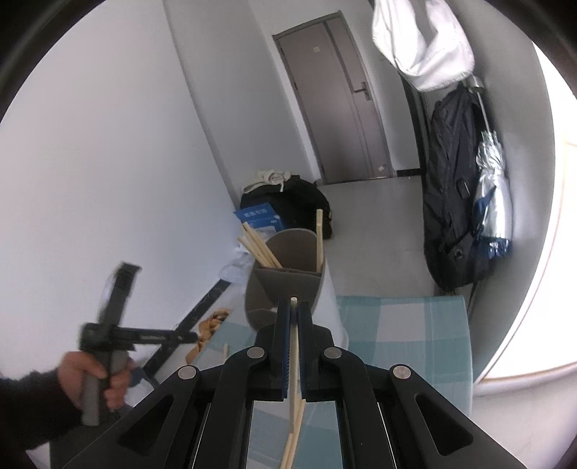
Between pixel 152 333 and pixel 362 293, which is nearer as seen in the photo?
pixel 152 333

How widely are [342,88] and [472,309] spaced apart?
7.575ft

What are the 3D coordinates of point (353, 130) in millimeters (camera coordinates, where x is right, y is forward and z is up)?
(640, 2090, 1297)

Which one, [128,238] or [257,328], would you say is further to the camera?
[128,238]

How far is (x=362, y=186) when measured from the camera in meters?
2.18

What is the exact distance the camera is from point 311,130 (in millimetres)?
2284

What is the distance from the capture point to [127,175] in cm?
79.2

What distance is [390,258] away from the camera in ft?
3.64

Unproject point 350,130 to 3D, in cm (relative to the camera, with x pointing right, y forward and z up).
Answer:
(61.0, 210.4, 129.2)

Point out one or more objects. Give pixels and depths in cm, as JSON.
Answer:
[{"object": "grey divided utensil holder", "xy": [289, 278], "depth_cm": 26.1}]

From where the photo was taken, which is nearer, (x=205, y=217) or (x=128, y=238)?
(x=128, y=238)

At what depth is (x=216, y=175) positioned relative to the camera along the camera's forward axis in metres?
1.28

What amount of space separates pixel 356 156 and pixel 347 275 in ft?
5.58

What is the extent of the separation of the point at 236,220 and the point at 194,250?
0.39 m

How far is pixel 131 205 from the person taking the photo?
82.6 centimetres

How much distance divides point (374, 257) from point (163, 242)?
1.11 metres

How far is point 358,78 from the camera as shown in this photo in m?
1.70

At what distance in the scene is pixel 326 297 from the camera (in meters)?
0.23
